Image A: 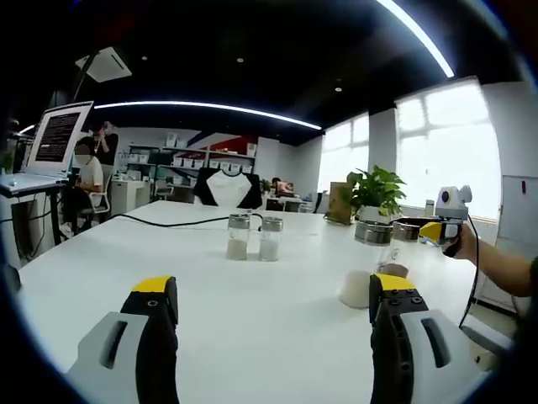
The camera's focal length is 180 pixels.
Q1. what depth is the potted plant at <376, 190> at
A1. about 0.846 metres

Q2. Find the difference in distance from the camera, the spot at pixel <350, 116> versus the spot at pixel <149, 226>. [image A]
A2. about 2.770 metres

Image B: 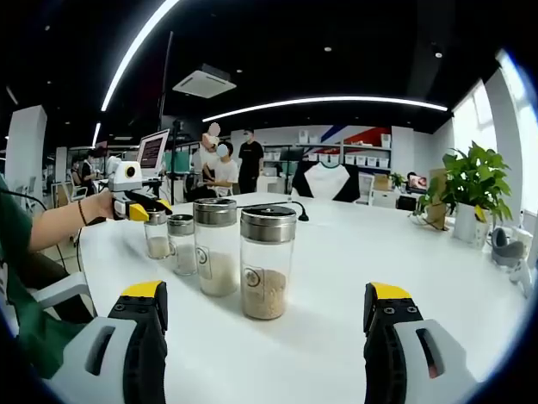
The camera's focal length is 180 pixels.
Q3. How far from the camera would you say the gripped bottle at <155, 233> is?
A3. about 0.270 metres

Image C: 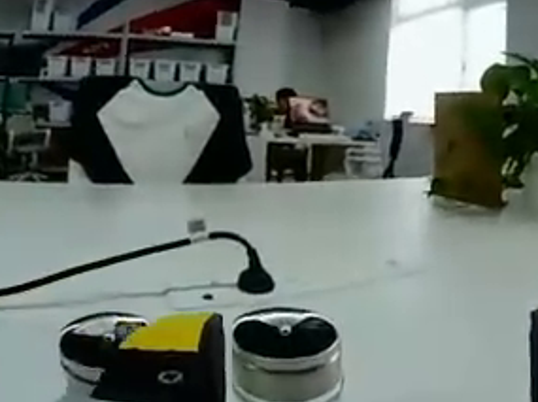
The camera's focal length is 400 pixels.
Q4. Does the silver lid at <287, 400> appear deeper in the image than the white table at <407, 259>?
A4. nope

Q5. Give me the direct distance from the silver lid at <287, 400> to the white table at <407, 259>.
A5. about 0.373 metres

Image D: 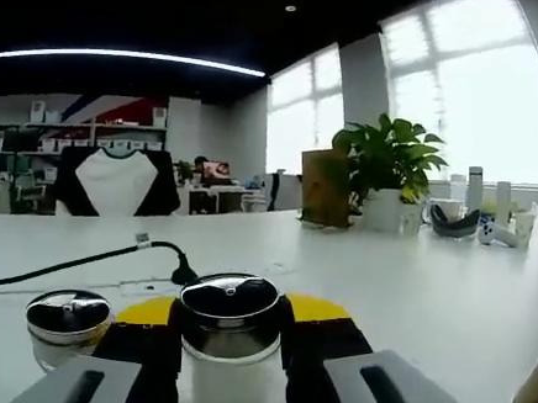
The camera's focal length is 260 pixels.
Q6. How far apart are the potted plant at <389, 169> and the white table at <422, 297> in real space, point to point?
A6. about 0.498 metres

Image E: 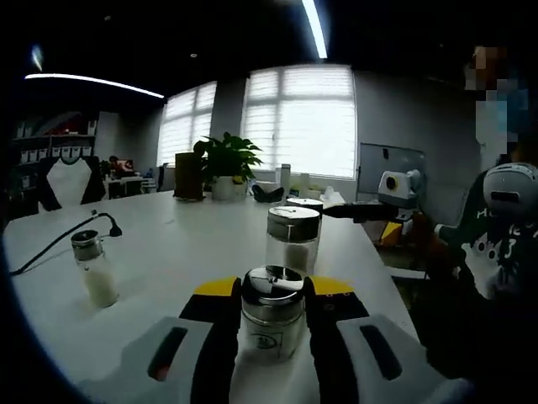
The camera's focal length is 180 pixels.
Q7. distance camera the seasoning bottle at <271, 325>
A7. about 0.092 metres

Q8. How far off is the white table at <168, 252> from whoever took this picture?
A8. about 0.290 metres

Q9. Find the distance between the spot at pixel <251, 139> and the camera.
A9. about 2.580 metres

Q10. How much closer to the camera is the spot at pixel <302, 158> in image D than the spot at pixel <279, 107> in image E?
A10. 1.431 metres

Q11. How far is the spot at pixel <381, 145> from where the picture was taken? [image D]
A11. about 0.729 metres

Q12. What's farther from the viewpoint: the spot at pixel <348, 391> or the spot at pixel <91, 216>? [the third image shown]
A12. the spot at pixel <91, 216>

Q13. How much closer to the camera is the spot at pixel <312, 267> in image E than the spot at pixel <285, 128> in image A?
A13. 4.771 metres

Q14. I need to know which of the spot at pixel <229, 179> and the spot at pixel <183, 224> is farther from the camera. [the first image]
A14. the spot at pixel <229, 179>

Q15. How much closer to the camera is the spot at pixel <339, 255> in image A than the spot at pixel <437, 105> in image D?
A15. 1.466 metres

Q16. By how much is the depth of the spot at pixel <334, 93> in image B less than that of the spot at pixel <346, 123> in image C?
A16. 1.540 metres

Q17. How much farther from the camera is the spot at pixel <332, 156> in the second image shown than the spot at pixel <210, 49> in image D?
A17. 1.522 metres

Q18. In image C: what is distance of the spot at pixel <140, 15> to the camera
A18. about 4.379 metres

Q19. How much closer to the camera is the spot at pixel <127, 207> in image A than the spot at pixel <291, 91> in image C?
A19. 1.541 metres

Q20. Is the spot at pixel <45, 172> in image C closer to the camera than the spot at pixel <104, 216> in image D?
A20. nope

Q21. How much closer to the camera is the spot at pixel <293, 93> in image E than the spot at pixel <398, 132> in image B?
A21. 1.428 metres

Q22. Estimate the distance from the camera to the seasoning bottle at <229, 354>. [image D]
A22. about 0.099 metres

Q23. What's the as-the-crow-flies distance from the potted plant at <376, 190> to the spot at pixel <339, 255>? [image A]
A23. about 0.602 metres

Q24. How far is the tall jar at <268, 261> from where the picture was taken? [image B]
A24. about 0.157 metres

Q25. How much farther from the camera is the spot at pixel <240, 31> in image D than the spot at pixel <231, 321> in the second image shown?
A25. 2.646 metres

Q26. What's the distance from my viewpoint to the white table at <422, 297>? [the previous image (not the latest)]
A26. about 0.293 metres

